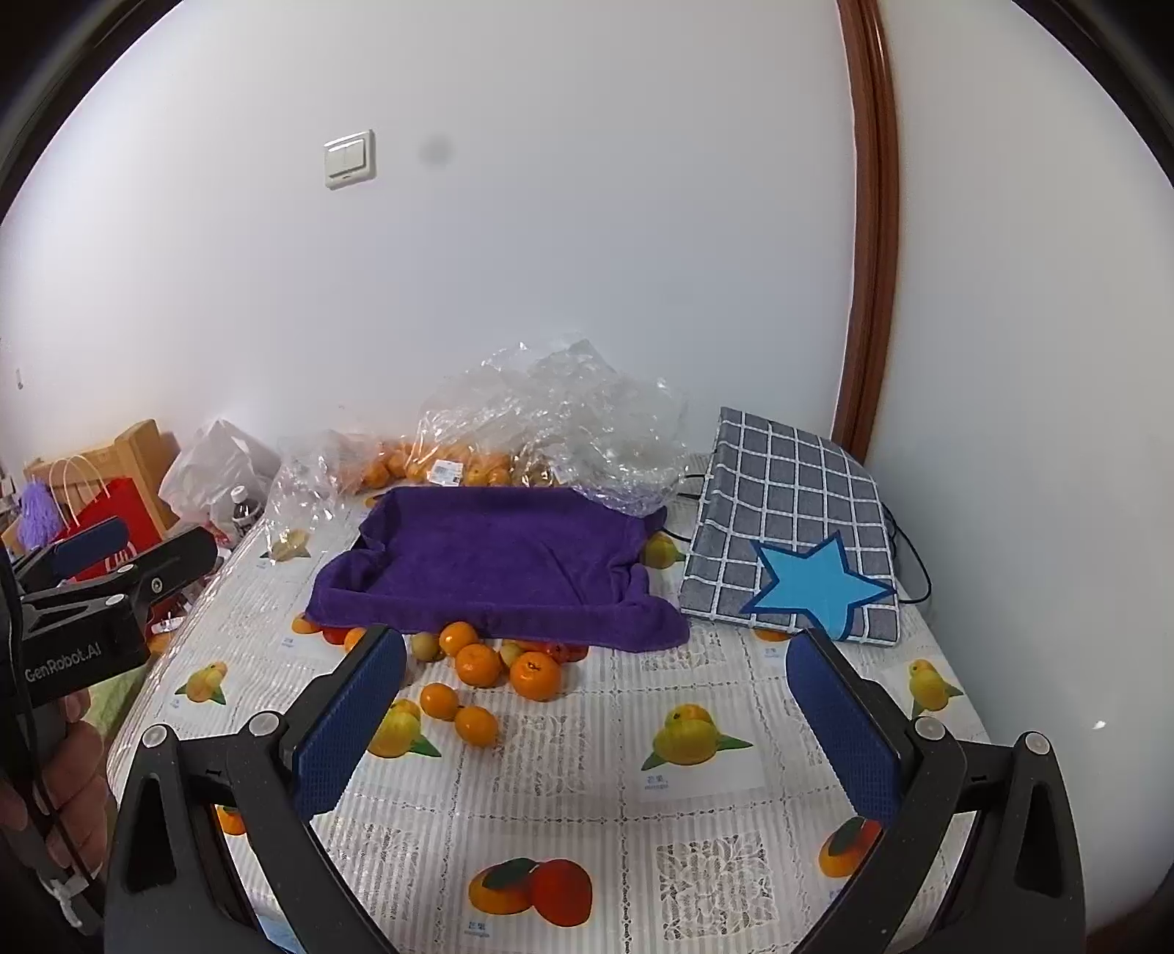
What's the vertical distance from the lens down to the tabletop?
336 mm
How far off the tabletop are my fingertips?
234 mm
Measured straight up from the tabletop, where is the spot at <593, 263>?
298 mm
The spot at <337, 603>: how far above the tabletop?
25 mm
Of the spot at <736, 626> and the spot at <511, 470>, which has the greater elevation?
the spot at <511, 470>
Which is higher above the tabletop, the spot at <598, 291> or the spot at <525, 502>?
the spot at <598, 291>
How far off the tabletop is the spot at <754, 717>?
0 mm
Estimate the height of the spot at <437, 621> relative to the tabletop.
18 mm
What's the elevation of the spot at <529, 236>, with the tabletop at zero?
344 mm
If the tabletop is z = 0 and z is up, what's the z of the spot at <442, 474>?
24 mm
